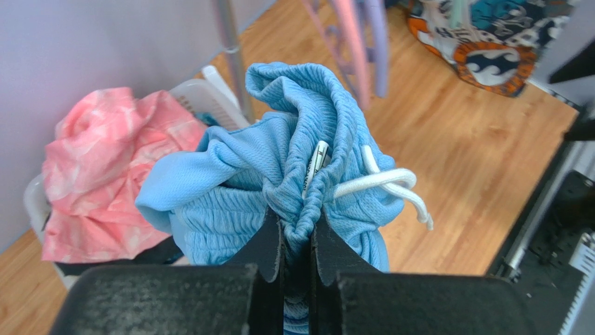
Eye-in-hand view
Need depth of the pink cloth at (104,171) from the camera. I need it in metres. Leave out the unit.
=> 0.430
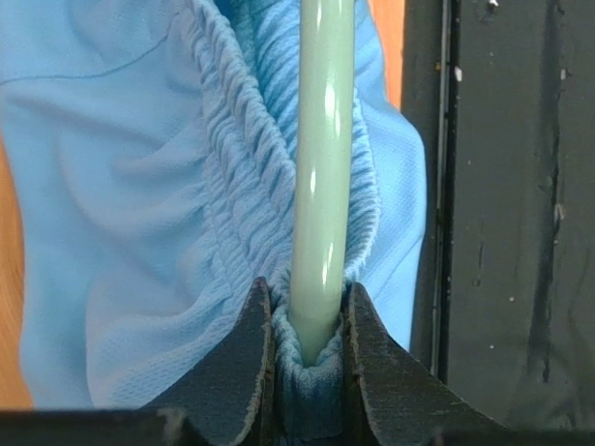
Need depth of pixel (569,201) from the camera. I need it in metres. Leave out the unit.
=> 0.351
